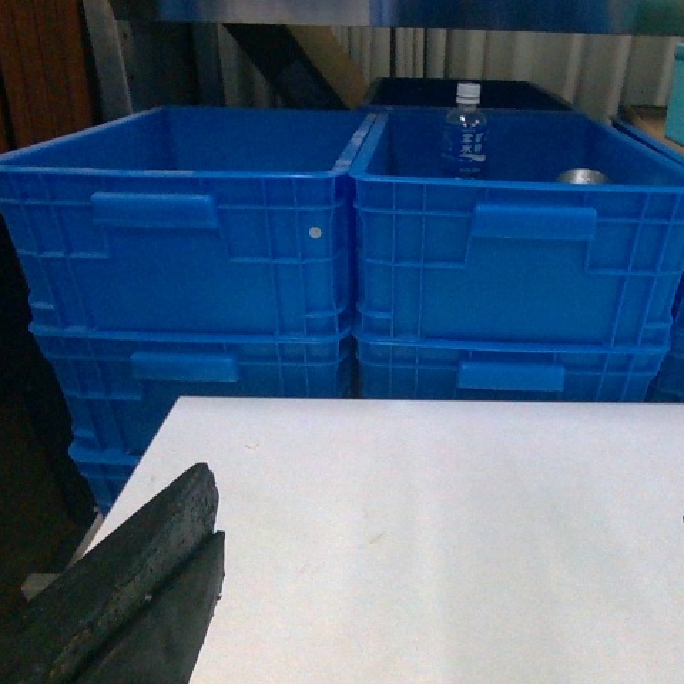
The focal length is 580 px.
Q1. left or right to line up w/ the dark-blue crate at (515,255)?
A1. right

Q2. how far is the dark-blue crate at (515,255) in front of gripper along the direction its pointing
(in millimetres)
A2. roughly 413 millimetres

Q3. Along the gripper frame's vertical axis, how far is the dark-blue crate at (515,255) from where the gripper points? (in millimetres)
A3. 116 millimetres down

